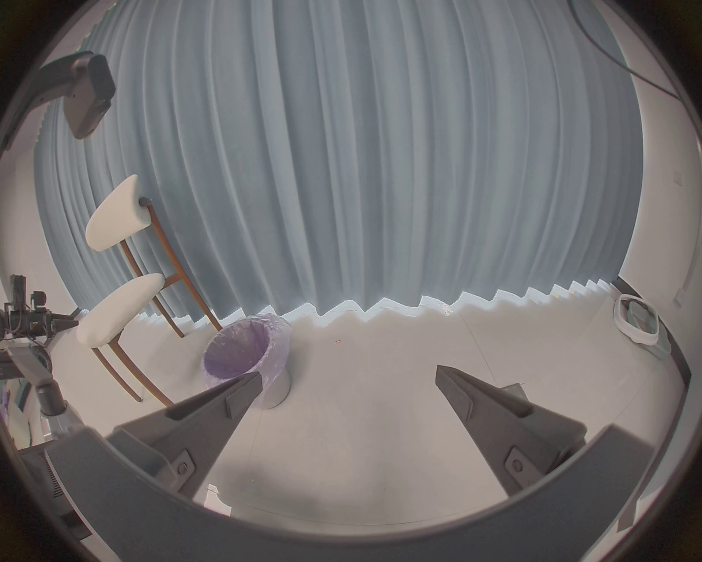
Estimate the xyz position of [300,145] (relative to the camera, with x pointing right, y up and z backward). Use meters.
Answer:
(-0.157, 0.429, -0.519)

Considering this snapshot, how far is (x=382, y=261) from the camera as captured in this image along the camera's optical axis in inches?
29.40

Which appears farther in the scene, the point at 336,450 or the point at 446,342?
the point at 446,342

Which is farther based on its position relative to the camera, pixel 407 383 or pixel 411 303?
pixel 411 303

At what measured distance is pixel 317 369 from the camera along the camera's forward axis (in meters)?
0.632

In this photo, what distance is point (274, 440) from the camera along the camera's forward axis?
0.420 m

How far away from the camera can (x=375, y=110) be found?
433mm

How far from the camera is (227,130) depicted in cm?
44.5

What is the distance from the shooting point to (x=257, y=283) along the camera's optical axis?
85.9 cm

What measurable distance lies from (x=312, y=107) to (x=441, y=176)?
1.533ft

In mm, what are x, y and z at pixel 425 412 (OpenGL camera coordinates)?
(224, -393, -475)

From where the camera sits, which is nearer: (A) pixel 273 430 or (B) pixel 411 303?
(A) pixel 273 430

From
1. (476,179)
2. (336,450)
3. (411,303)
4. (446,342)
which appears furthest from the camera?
(411,303)

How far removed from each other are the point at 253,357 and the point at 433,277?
30.01 inches

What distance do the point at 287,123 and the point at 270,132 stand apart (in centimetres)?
6.7

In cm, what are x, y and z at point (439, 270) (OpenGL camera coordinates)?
(37.1, 4.1, -74.5)

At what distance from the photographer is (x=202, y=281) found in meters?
0.800

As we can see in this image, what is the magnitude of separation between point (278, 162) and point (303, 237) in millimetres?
277

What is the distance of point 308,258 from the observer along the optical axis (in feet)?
2.404

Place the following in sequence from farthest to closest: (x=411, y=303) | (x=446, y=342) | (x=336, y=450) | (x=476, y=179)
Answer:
(x=411, y=303)
(x=446, y=342)
(x=476, y=179)
(x=336, y=450)

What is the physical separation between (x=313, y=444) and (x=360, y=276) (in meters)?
0.604

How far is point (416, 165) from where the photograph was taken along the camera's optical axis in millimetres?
523

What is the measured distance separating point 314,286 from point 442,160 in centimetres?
66.8
